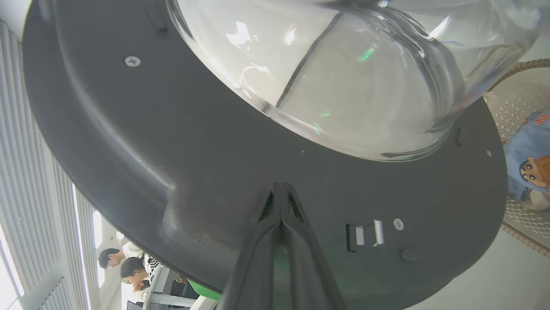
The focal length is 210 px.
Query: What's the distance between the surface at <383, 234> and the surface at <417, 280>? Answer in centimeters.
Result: Looks like 2.6 centimeters.
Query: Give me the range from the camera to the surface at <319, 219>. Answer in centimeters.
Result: 9.3 centimeters.
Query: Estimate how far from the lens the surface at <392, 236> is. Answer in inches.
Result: Depth: 4.0 inches.
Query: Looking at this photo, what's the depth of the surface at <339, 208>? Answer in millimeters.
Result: I'd estimate 99 millimeters.
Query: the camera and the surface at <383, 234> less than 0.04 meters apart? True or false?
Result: False.
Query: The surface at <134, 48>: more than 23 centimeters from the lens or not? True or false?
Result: False.
